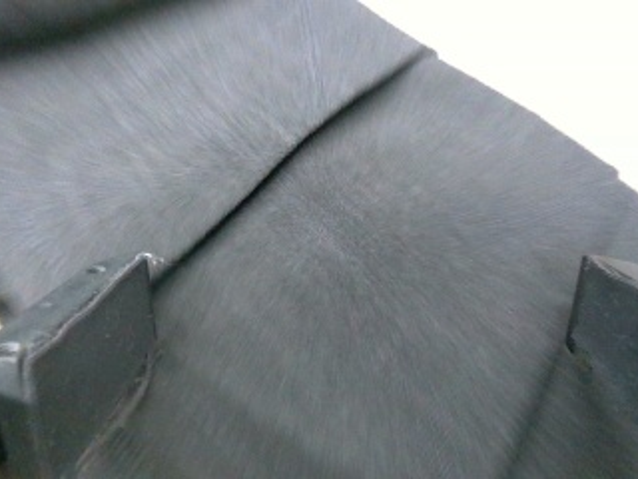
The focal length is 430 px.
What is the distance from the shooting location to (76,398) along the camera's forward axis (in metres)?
0.065

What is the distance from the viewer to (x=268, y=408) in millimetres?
96

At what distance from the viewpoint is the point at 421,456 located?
94 millimetres

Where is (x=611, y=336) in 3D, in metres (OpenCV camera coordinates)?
(0.055, 0.018, 0.081)

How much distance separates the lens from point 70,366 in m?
0.063

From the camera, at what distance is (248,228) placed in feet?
0.432

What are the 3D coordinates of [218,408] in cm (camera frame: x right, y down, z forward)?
(-2.2, 3.7, 9.5)

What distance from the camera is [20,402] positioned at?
55mm

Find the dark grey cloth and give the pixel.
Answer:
(337, 230)

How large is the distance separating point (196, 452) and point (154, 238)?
59mm

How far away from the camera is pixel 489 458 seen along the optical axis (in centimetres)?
9.4

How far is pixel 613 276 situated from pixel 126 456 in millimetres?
101

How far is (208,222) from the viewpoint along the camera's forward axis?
5.04 inches
